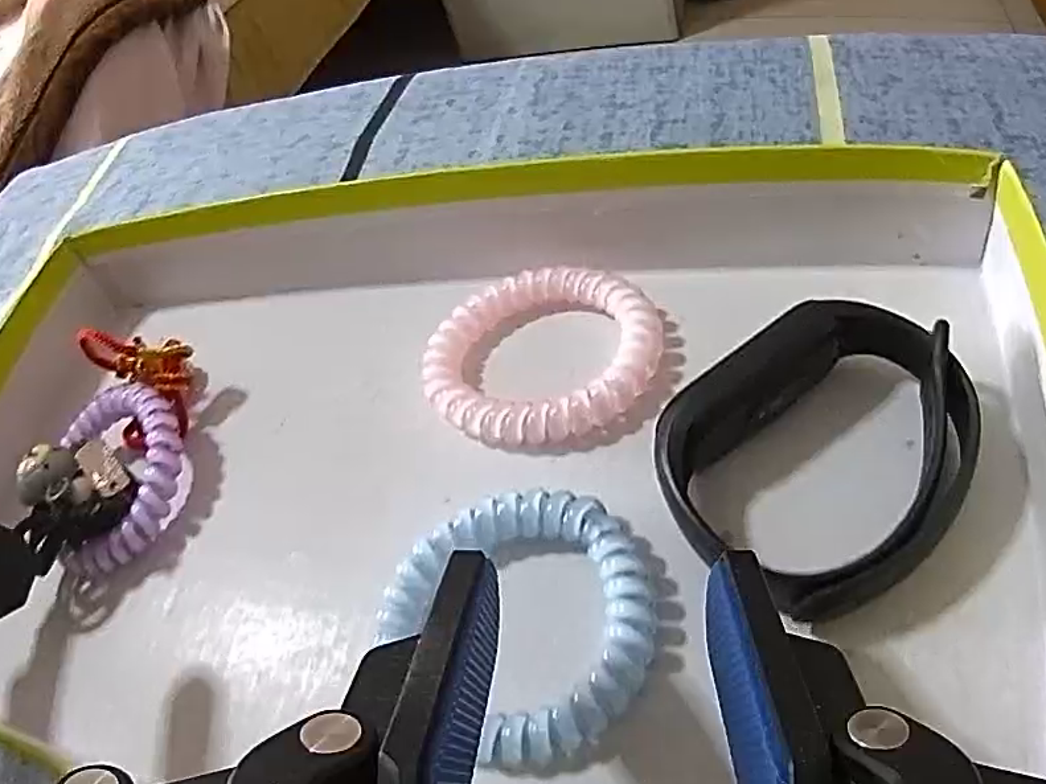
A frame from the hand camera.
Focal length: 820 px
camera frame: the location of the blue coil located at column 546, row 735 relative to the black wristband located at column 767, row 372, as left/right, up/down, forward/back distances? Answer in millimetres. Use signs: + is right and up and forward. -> -41, -61, -26
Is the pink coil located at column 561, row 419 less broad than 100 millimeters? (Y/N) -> Y
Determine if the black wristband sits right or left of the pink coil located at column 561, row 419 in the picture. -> right
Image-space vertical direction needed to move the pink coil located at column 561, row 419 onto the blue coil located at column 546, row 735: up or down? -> down
